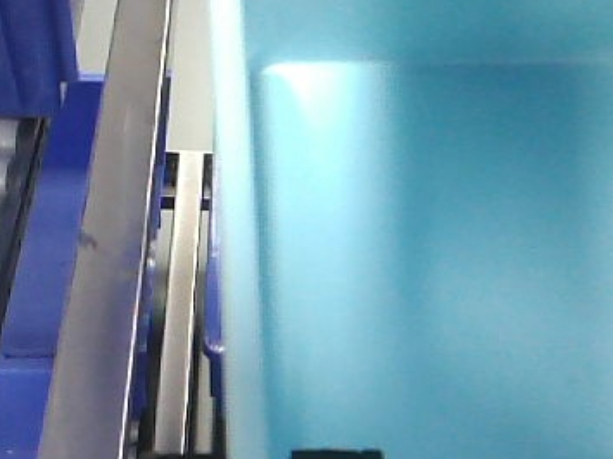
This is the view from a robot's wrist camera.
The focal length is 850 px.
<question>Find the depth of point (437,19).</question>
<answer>~8.6 in</answer>
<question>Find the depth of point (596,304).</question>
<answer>~8.1 in</answer>
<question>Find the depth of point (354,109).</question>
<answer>~9.1 in</answer>
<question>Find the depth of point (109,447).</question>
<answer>~14.5 in</answer>
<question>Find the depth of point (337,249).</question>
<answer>~8.6 in</answer>
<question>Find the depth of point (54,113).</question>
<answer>~21.4 in</answer>
